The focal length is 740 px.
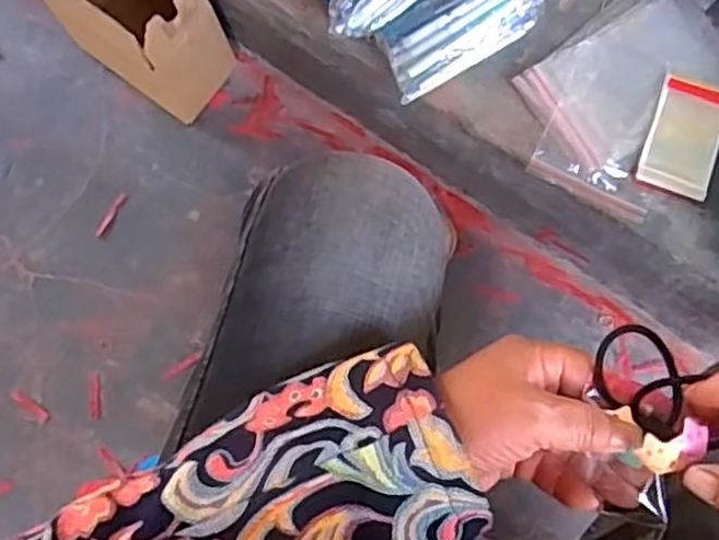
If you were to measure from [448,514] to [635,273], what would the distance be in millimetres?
508

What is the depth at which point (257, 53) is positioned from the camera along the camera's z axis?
922 millimetres

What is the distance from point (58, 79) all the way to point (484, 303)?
61.0 cm

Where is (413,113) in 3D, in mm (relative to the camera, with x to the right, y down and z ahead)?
(56, -164, 763)

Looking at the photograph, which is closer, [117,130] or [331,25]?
[331,25]

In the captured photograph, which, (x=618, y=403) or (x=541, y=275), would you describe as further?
(x=541, y=275)

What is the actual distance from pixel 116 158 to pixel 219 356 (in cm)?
61.7

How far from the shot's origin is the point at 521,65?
71.8cm

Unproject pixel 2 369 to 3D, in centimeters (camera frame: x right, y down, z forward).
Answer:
(-41.3, 11.5, 88.7)

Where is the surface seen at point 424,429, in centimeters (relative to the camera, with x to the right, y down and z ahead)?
(2.8, 6.8, 31.5)

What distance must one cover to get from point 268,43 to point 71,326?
1.349 feet

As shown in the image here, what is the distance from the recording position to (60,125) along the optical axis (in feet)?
3.113

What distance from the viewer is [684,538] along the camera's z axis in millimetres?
424

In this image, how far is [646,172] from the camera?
2.235 ft

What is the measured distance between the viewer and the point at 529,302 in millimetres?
868

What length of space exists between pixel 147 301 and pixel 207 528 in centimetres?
63.5

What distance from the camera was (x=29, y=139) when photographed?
3.121 ft

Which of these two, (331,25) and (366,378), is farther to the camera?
(331,25)

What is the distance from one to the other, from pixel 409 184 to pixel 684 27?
18.38 inches

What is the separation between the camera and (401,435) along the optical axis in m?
0.315

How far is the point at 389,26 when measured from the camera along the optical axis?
2.305 feet

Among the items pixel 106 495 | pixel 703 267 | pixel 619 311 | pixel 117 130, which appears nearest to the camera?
pixel 106 495

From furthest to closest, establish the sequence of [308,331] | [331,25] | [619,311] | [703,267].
[619,311] → [331,25] → [703,267] → [308,331]
